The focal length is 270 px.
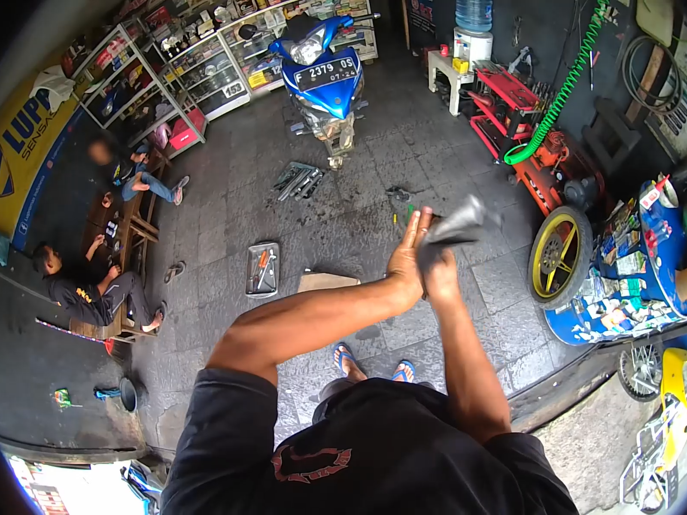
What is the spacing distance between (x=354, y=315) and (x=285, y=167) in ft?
5.789

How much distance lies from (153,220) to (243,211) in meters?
1.006

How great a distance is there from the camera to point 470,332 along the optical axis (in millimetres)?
369

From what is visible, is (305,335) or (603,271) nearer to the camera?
(305,335)

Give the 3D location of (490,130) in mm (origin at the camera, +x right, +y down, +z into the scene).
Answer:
(1089, -961, 1596)

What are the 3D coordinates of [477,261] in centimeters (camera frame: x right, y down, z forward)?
(75.8, 2.3, 136.9)

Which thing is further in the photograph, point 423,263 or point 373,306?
point 423,263

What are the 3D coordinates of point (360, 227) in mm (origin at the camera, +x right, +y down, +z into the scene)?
(103, -179, 1602)

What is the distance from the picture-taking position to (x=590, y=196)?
883 millimetres

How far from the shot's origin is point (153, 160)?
79.42 inches

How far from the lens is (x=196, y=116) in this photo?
218.1 cm

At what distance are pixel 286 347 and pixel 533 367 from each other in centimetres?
141.4

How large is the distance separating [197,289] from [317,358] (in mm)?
1017

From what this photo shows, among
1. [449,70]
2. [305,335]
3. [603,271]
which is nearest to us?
[305,335]

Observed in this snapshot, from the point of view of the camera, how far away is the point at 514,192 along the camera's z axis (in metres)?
1.434

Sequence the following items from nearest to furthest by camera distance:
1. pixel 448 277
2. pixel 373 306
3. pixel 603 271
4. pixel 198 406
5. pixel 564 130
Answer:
pixel 198 406
pixel 373 306
pixel 448 277
pixel 603 271
pixel 564 130

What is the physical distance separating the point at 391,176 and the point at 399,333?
100.4cm

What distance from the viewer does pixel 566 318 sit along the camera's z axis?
3.175 ft

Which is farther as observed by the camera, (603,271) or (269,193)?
(269,193)

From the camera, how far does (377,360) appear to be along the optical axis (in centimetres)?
130.1

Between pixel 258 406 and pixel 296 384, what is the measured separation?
49.78 inches

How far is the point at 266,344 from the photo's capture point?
0.276 metres

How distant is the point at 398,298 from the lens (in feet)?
1.249
